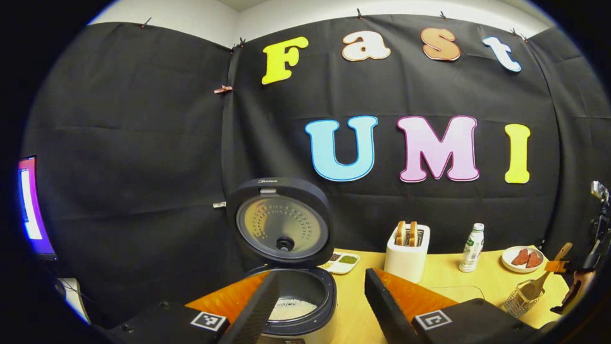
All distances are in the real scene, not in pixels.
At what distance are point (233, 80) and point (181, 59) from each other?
0.396m

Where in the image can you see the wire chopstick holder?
[517,302]

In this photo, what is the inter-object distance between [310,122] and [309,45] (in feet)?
1.711

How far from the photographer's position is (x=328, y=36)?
2.834 ft

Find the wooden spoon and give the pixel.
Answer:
(536, 286)

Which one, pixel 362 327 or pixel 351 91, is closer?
pixel 362 327

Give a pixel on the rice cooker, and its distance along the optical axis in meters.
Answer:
[296,312], 0.387 meters

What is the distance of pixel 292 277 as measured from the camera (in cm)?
45.9

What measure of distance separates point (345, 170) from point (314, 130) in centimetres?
25.4

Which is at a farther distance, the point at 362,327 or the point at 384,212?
the point at 384,212

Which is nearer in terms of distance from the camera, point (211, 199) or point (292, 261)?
point (292, 261)

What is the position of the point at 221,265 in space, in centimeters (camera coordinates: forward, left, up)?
(99.2, 50.5, -60.6)

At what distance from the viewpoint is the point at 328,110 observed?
90.2 centimetres

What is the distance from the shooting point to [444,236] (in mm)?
693

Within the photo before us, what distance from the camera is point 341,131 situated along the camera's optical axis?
887 millimetres

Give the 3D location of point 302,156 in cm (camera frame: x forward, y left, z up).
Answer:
(97.9, 1.7, 8.4)

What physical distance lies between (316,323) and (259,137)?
97.0cm

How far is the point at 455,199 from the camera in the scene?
2.209 feet

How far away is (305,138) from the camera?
3.149 feet

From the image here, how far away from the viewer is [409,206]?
2.552 feet
